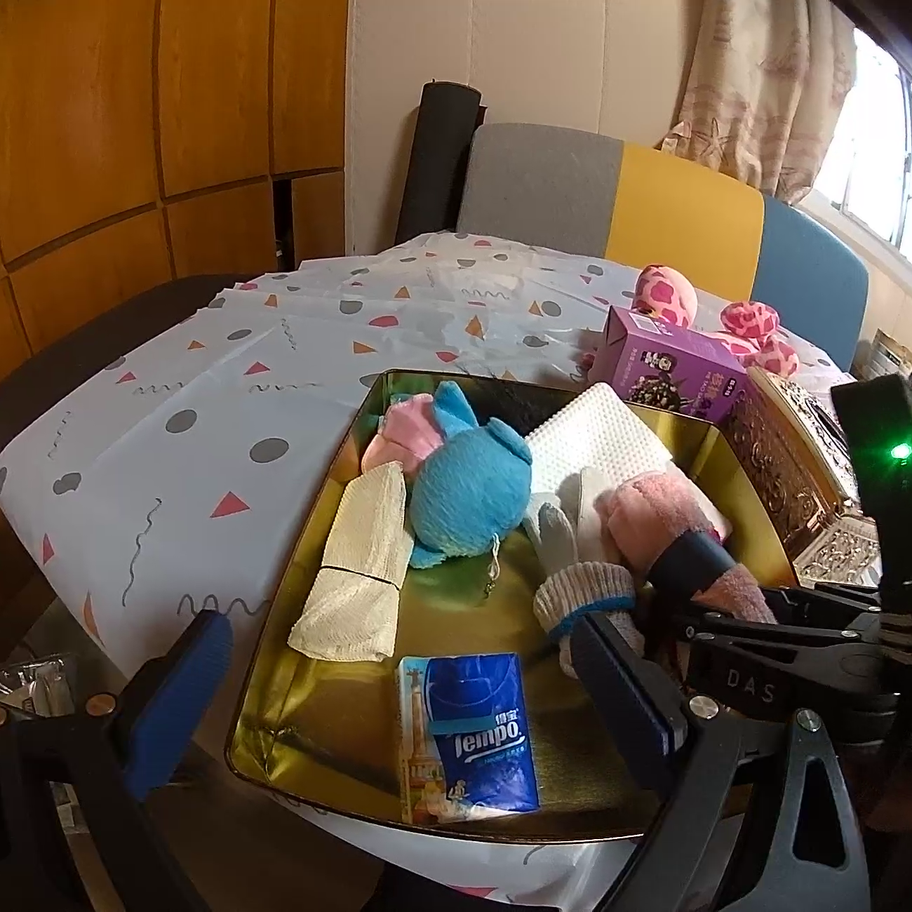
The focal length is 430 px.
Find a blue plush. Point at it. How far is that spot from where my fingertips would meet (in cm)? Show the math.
Where the fingertips would meet: pixel (399, 602), depth: about 13.1 cm
Blue plush: pixel (472, 485), depth: about 20.8 cm
Forward = object depth - fingertip depth = 20.8 - 13.1 = 7.7 cm
Right of the fingertips: about 3.6 cm
Down from the fingertips: about -3.7 cm
Straight-line distance = sqrt(forward^2 + right^2 + down^2) = sqrt(7.7^2 + 3.6^2 + (-3.7)^2) = 9.3 cm
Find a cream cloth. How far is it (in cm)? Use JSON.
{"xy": [347, 621], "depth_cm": 18.7}
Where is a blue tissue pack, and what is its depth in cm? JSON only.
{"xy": [475, 723], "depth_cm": 15.4}
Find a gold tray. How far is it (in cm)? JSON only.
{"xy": [312, 736], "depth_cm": 17.6}
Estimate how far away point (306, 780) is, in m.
0.161
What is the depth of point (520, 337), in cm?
46.4
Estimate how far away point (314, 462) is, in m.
0.313
